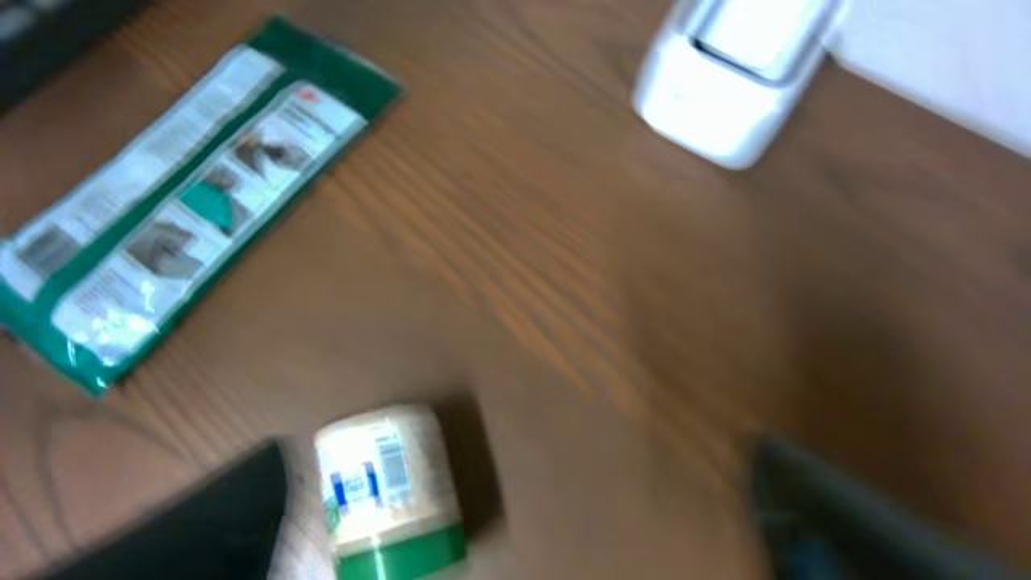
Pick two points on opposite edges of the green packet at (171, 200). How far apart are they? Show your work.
True span: about 30.3 cm
Edges: (29, 343), (328, 44)
Apparent span = sqrt((328 - 29)^2 + (343 - 44)^2) = 423 px
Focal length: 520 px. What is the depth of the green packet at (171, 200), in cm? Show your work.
Depth = focal length * true span / apparent span = 520 * 30.3 / 423 = 37.2 cm
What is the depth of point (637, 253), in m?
0.367
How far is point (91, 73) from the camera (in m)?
0.430
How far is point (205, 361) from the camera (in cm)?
34.1
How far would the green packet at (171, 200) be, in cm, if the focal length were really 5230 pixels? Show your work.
Depth = focal length * true span / apparent span = 5230 * 30.3 / 423 = 374.6 cm
